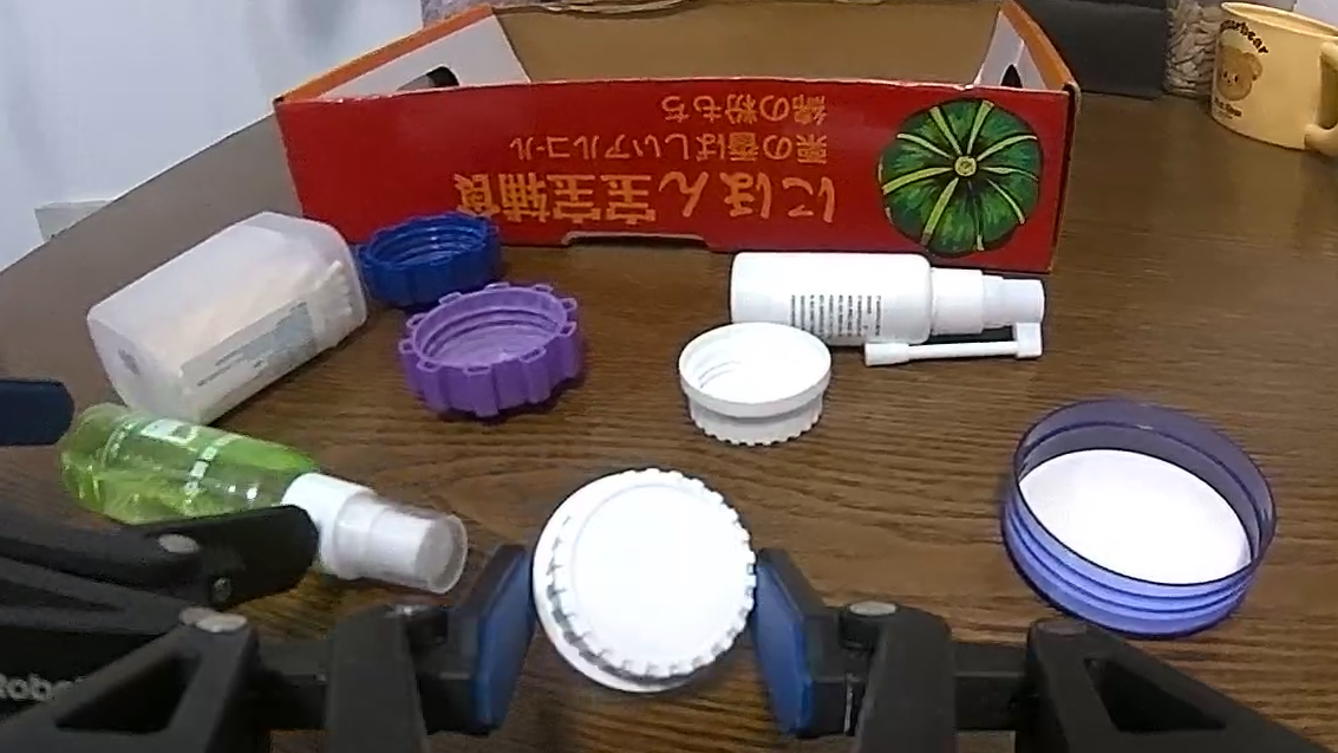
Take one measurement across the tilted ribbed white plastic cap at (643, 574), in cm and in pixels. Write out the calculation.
Actual size ≈ 3.7 cm
Opposite edges: (643, 471), (643, 693)
Size in pixels = 693 - 471 = 222 px
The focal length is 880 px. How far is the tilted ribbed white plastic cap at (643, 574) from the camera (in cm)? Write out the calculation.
Depth = focal length · actual size / size in pixels = 880 · 3.7 / 222 = 14.7 cm
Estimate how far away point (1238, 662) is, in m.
0.15
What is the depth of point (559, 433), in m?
0.25
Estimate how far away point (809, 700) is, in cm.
9.9
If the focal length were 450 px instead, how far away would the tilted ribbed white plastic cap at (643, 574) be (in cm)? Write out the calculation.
Depth = focal length · actual size / size in pixels = 450 · 3.7 / 222 = 7.5 cm
